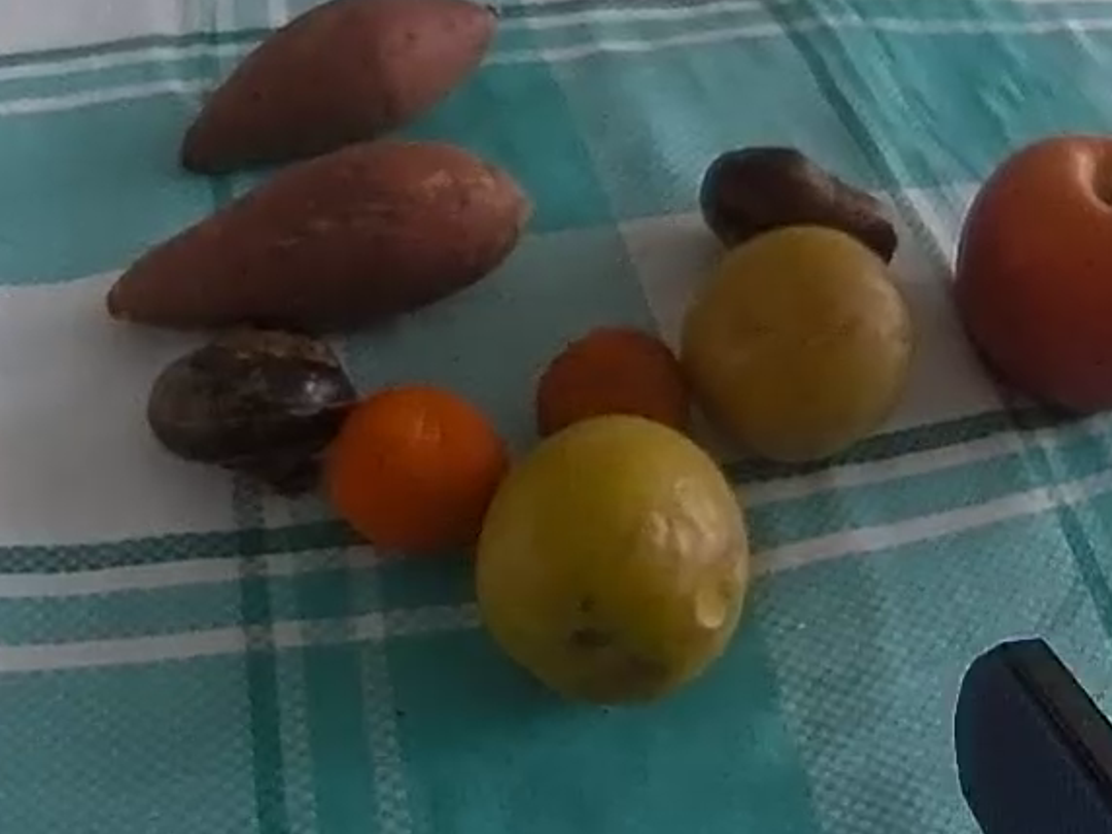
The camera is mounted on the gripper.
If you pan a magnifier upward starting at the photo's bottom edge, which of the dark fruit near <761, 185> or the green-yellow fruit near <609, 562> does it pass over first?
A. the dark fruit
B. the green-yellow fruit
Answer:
B.
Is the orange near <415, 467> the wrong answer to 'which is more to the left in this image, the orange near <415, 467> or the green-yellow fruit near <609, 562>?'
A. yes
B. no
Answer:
B.
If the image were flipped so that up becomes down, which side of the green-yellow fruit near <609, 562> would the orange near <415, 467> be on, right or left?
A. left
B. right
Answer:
A.
